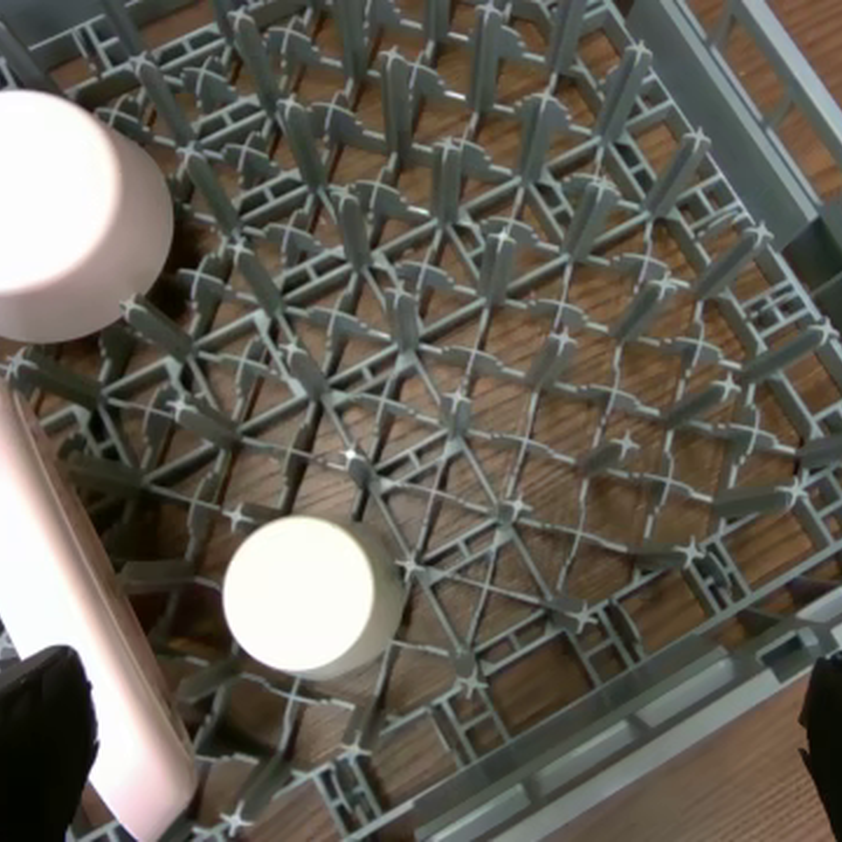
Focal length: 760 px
how much left or right till im lined up with the grey dish rack at column 574, row 153
Tell me briefly. About 2.6 inches right, I think.
To aim the TCP right at the grey dish rack at column 574, row 153, is that up or down in the image? Answer in a sentence. It has to go up to point at the grey dish rack at column 574, row 153.
How much more must the gripper move forward for its fingers to be level with the grey dish rack at column 574, row 153? Tell me briefly. Approx. 14.9 inches.
